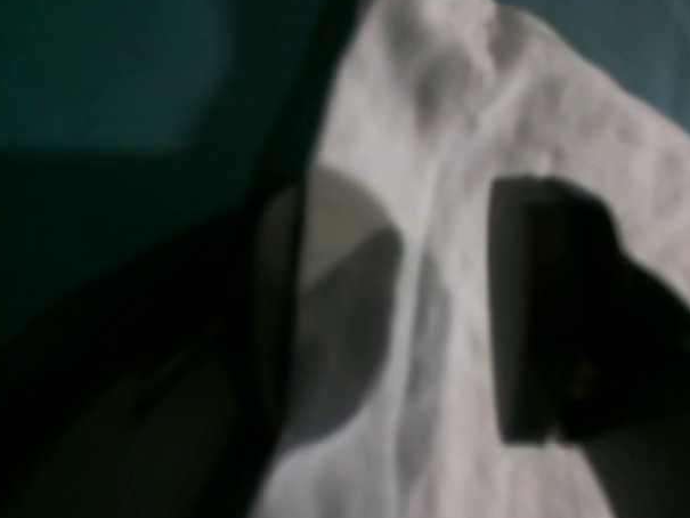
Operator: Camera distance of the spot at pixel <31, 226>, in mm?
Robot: In this image, the depth of the spot at pixel <31, 226> is roughly 102 millimetres.
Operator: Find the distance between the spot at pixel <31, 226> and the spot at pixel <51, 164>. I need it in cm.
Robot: Straight-line distance, the spot at pixel <31, 226> to the spot at pixel <51, 164>: 1.0 centimetres.
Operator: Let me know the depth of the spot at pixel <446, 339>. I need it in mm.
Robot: The distance between the lens and the spot at pixel <446, 339> is 124 millimetres.
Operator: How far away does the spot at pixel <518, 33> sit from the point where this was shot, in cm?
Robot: Relative to the camera, the spot at pixel <518, 33> sits at a depth of 14.2 centimetres.
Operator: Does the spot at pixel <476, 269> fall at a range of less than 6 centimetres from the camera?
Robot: no
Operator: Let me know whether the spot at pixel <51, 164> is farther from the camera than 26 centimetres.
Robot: no
